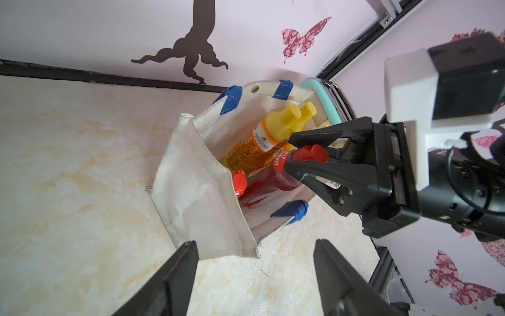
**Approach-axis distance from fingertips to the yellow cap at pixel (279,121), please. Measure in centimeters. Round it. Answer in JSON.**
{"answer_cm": 24}

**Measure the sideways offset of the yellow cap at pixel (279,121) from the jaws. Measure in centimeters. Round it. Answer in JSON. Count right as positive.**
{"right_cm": 5}

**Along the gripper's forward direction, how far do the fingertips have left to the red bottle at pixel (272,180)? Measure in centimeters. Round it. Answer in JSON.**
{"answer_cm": 12}

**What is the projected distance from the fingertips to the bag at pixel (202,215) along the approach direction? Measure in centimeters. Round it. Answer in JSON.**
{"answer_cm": 11}

